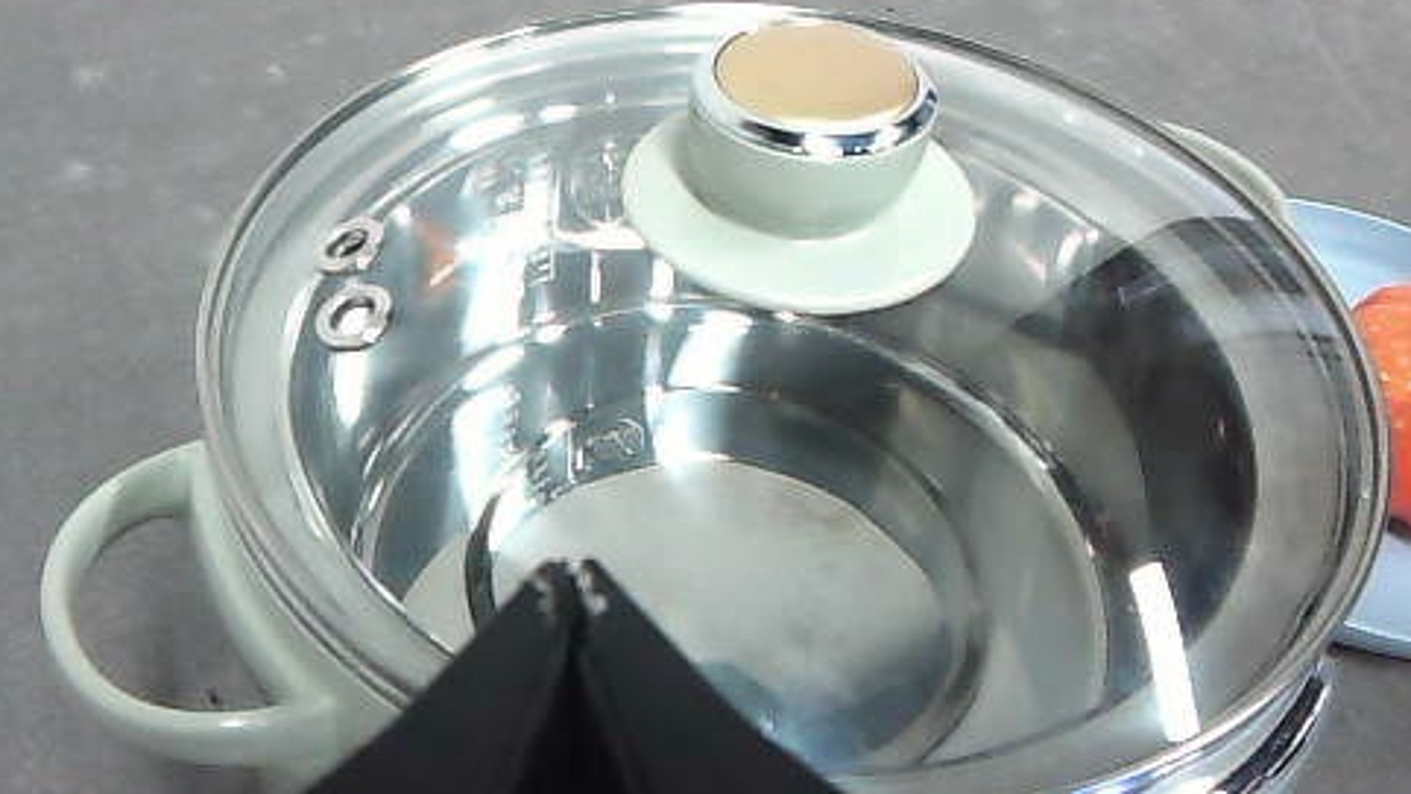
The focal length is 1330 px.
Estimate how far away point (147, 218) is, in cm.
51.6
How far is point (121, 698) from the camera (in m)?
0.23
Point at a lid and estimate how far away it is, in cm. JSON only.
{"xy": [999, 531], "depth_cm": 34.8}
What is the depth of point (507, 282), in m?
0.34
